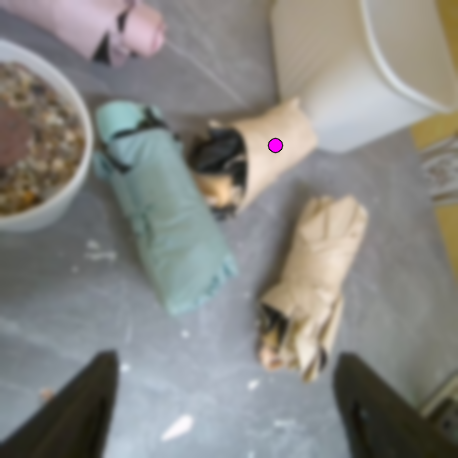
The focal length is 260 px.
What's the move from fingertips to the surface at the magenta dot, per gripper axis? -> Right by 52mm, then up by 37mm, then forward by 194mm
